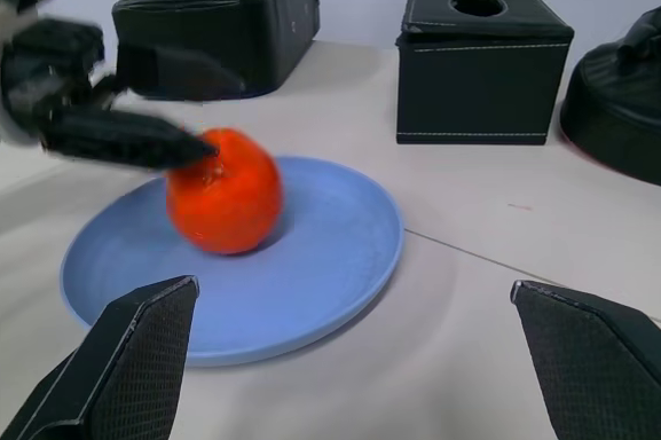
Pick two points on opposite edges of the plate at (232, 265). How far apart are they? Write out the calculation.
Physical span ≈ 18.8 cm
Endpoints: (63, 295), (404, 235)
Span in pixels = sqrt((404 - 63)^2 + (295 - 235)^2) = 346 px
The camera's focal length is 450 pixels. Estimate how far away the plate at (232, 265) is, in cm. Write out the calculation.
Depth = focal length * physical span / span in pixels = 450 * 18.8 / 346 = 24.5 cm
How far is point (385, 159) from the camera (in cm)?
37.3
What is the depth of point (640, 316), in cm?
7.2
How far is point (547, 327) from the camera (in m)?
0.089
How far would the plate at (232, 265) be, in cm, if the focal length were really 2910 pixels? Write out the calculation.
Depth = focal length * physical span / span in pixels = 2910 * 18.8 / 346 = 158.1 cm
